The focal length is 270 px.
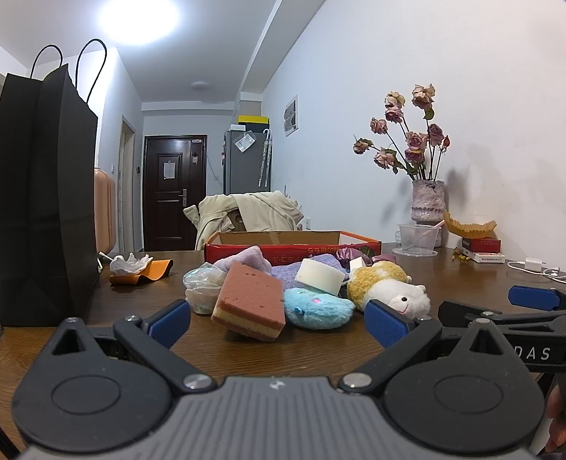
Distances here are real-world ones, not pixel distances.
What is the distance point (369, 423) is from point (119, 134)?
12.789 ft

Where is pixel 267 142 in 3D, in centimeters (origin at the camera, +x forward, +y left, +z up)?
(330.0, 19.0, 109.0)

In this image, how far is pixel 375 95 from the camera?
1272 millimetres

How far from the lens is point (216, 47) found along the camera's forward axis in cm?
264.6

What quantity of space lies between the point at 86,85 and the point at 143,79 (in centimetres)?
121.3

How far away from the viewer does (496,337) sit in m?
0.069

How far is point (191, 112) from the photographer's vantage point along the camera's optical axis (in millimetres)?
4440

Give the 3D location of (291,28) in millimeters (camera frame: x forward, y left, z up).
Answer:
(2104, -88, 1941)

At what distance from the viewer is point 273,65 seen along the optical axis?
2.909m

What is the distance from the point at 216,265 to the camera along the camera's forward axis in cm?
37.5

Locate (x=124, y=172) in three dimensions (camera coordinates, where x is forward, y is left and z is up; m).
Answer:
(3.686, 2.459, 0.901)

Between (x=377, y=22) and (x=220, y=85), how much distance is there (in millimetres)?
3202

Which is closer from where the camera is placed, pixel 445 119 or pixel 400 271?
pixel 400 271

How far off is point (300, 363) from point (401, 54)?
135.7cm

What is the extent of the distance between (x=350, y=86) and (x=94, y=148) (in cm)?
152.1

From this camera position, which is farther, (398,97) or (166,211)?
(166,211)

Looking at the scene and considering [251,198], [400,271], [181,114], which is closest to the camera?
[400,271]

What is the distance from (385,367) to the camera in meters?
0.064

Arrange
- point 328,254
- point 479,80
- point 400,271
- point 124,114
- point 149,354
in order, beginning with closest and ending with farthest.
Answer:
point 149,354 → point 400,271 → point 328,254 → point 479,80 → point 124,114

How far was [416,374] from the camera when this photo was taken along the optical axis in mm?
56

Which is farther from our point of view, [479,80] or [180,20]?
[180,20]

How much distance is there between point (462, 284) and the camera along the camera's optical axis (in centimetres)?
44.1

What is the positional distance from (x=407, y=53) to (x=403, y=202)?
717mm
